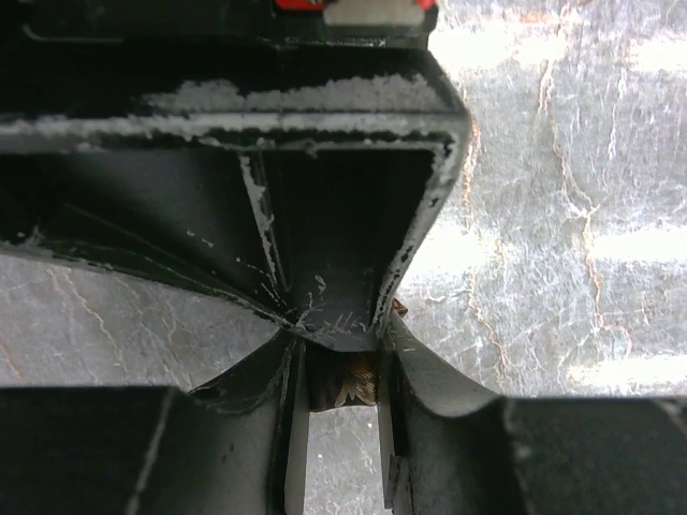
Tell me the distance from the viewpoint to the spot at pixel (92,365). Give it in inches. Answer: 6.1 inches
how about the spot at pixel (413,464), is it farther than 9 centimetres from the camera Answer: No
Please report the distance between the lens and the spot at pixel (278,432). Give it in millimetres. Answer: 74 millimetres
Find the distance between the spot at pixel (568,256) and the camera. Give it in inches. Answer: 6.6 inches
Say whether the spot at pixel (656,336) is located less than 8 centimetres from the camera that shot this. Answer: No
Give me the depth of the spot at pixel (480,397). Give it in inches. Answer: 2.7 inches
